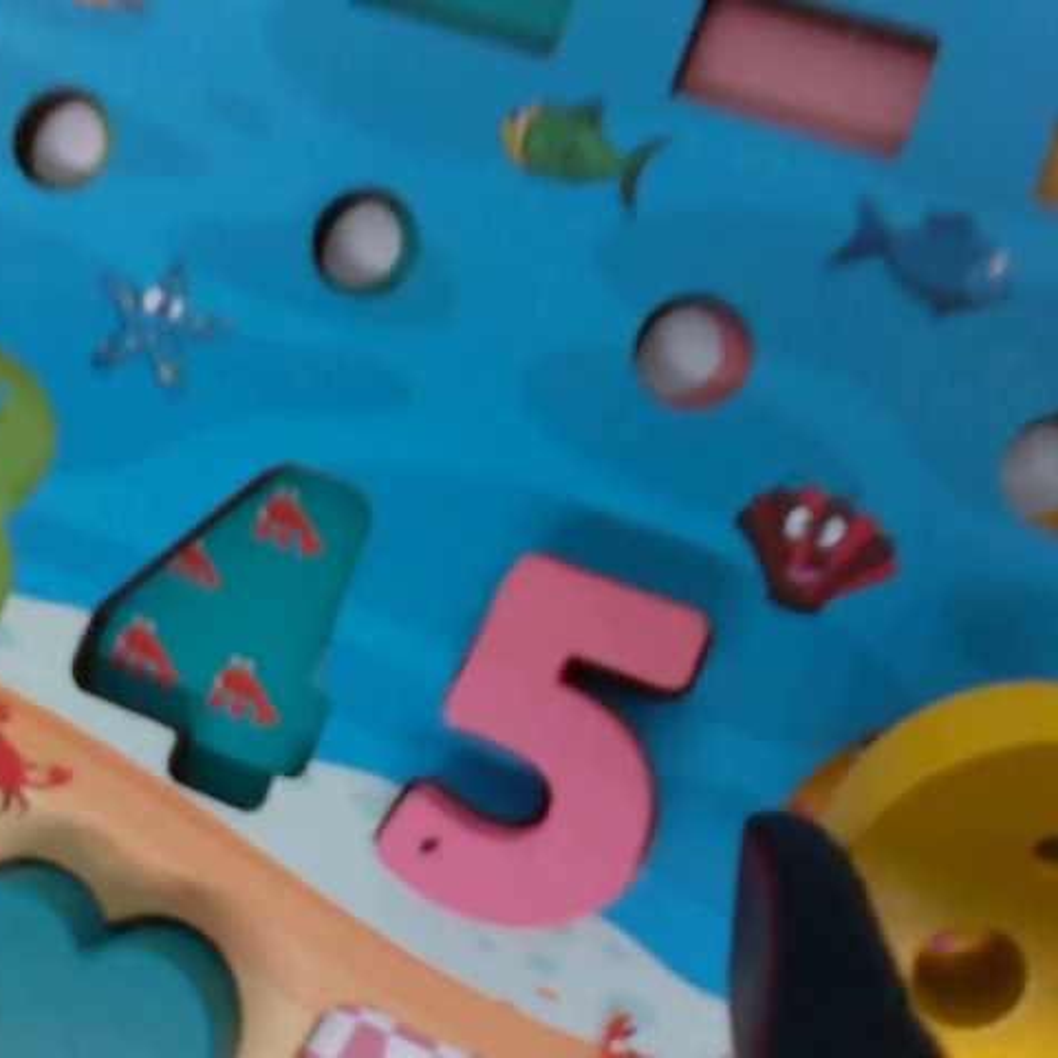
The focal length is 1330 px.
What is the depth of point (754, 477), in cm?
15.1
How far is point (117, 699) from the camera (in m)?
0.16
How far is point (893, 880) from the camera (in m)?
0.11
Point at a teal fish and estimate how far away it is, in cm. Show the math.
Pixel: (552, 142)
Opposite edges: (508, 115), (644, 167)
Size in pixels = √((644 − 508)² + (167 − 115)²) = 146 px
Actual size ≈ 1.7 cm
Distance from the camera = focal length × actual size ÷ size in pixels = 1330 × 1.7 ÷ 146 = 15.5 cm
